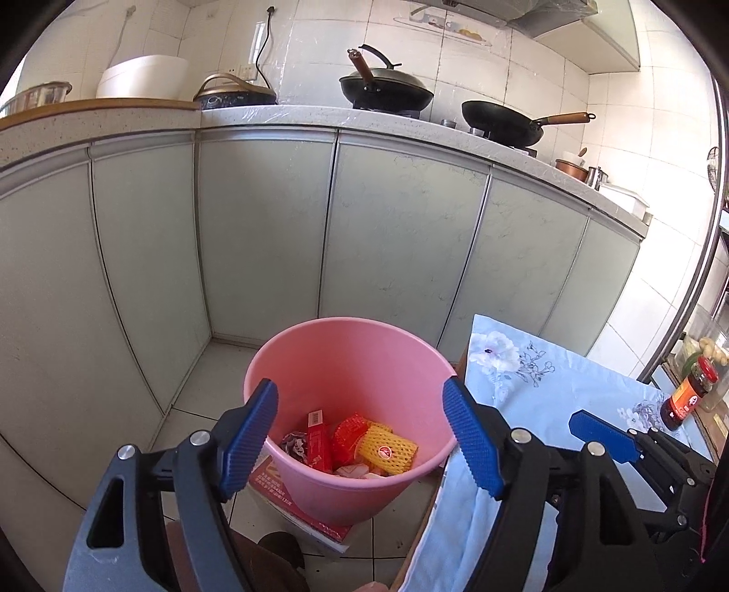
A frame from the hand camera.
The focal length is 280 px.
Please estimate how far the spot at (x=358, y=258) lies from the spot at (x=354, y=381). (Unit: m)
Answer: 0.424 m
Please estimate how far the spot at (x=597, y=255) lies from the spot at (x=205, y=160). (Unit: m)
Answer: 1.243 m
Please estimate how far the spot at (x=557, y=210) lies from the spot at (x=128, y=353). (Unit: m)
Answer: 1.146 m
